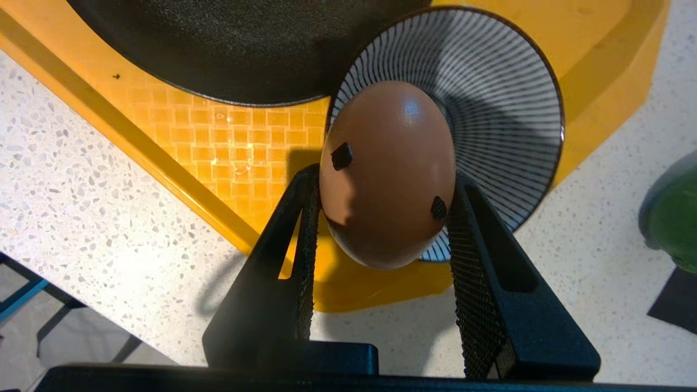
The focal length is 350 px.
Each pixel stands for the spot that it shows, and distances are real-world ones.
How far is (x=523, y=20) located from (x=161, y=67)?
207mm

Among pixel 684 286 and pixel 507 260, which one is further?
pixel 684 286

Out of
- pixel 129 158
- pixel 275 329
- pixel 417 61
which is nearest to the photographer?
pixel 275 329

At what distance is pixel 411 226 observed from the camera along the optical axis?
9.5 centimetres

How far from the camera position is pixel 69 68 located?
0.183 m

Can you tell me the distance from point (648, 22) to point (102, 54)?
31.3 centimetres

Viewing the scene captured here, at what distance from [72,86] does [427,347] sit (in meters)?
0.274

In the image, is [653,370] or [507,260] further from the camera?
[653,370]

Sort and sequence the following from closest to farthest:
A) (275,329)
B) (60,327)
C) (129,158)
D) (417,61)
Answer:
(275,329), (417,61), (129,158), (60,327)

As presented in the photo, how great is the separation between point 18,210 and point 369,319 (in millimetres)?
224

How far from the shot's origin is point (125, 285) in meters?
0.217

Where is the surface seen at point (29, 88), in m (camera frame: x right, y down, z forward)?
(-0.171, -0.058, 0.185)

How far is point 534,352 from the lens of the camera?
0.065 m

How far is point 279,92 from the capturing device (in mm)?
187

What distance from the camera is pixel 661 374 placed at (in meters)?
0.295

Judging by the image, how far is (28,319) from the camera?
0.919 metres

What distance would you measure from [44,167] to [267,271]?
191 mm

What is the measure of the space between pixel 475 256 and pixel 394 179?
2.8 cm

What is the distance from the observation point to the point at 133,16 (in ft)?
0.559

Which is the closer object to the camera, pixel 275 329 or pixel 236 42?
pixel 275 329

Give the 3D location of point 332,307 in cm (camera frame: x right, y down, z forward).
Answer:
(-1.0, 7.1, 22.2)

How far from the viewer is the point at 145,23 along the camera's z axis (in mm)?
172

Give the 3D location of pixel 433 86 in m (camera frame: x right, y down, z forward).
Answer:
(0.047, -0.061, 0.191)
